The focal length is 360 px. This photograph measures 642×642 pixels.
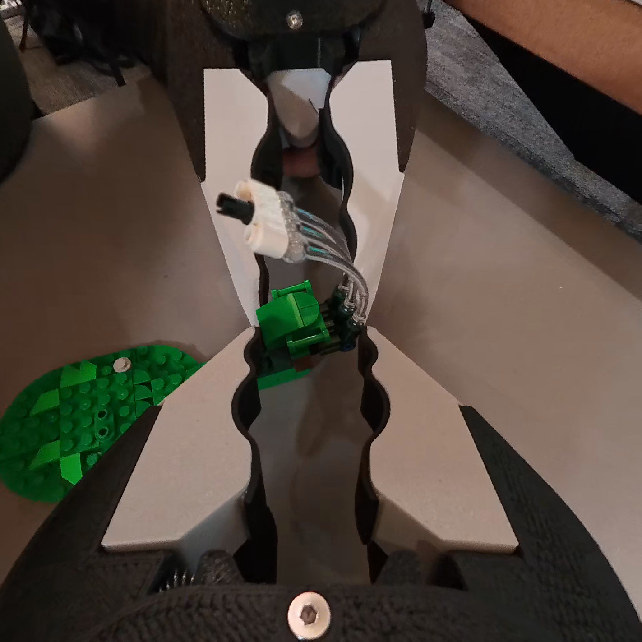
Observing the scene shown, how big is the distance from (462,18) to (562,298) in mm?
280

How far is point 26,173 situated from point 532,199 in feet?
1.065

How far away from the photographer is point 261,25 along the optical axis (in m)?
0.145

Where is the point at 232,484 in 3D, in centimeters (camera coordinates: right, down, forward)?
(-1.8, 3.4, 6.9)

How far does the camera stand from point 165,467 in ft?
0.239

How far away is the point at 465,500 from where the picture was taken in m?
0.067

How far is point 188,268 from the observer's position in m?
0.208

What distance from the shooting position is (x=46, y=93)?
1.654 metres

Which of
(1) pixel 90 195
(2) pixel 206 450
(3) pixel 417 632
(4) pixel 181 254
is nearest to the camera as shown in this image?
(3) pixel 417 632

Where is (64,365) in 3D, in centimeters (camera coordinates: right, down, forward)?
(-12.2, 2.3, 16.6)

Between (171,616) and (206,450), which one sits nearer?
(171,616)

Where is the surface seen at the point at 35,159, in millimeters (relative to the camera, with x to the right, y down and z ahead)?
(-198, -107, 260)

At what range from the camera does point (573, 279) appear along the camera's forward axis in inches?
7.83

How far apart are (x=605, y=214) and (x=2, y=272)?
35.0 cm

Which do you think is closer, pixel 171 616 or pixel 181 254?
pixel 171 616

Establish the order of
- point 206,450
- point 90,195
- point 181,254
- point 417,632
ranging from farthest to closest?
point 90,195 → point 181,254 → point 206,450 → point 417,632

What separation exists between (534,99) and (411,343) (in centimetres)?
19.8

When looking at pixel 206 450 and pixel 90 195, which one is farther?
pixel 90 195

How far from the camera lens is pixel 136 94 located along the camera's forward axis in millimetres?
296

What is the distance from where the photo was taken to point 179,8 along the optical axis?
0.149m

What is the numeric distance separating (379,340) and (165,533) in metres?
0.084

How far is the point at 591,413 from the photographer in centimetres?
16.0

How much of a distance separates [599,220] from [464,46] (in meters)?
0.199
